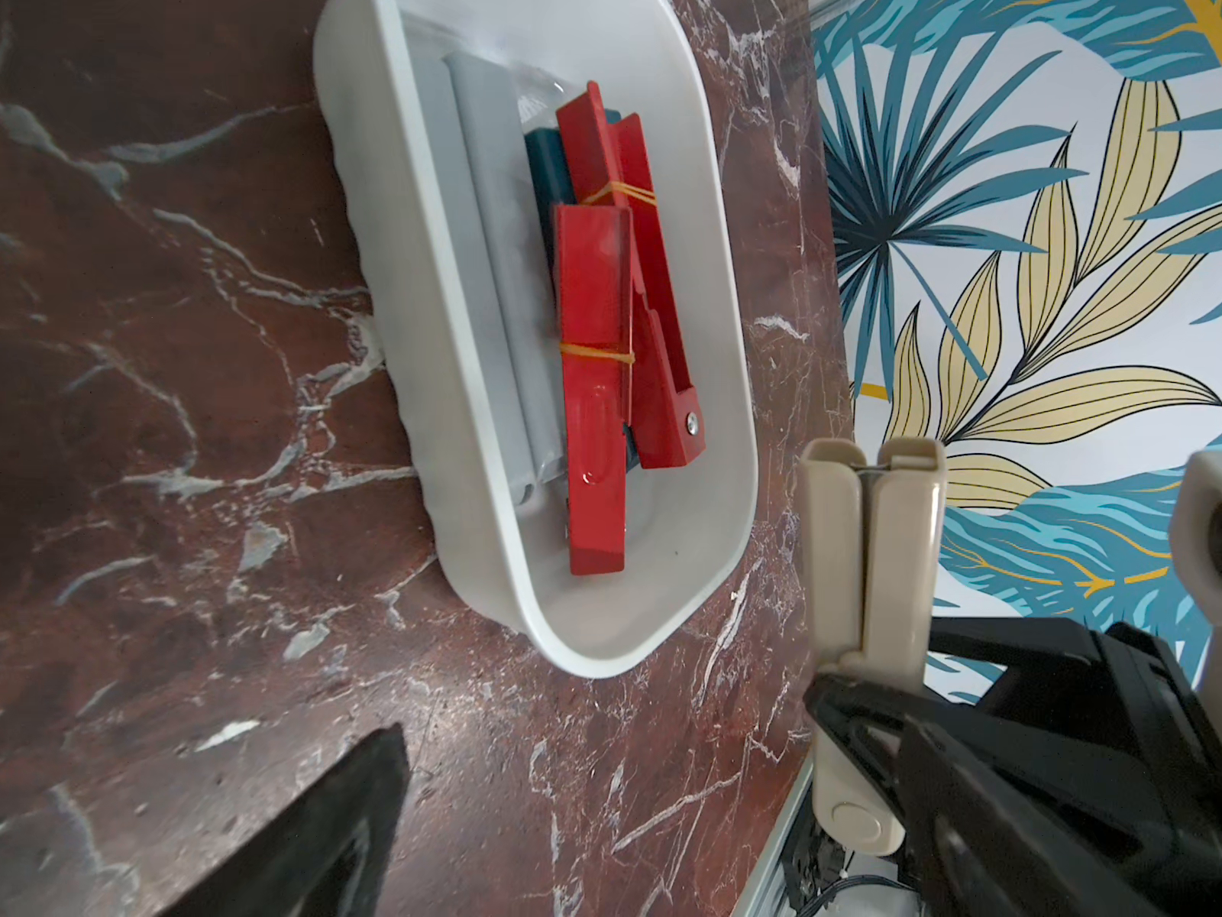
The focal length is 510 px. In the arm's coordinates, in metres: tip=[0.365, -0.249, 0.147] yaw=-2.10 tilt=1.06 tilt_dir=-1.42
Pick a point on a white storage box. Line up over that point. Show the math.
White storage box: at (595, 622)
Spot straight below the gripper: (337, 649)
Offset right in the picture ≈ 0.077 m
Offset up in the picture ≈ 0.001 m
Picture right, in the arm's axes = (cos(yaw), sin(yaw)) = (cos(-2.10), sin(-2.10)) = (-0.505, -0.863)
Picture up, in the arm's axes = (-sin(yaw), cos(yaw)) = (0.863, -0.505)
Move = offset right × picture right + offset up × picture up = 0.077 × (-0.505, -0.863) + 0.001 × (0.863, -0.505) = (-0.038, -0.067) m
Goal = tip + move = (0.365, -0.249) + (-0.038, -0.067) = (0.327, -0.316) m
Distance to move = √((-0.038)² + (-0.067)²) = 0.077 m
Already lined up (within 0.02 m)? 0.077 ≥ 0.02, so no
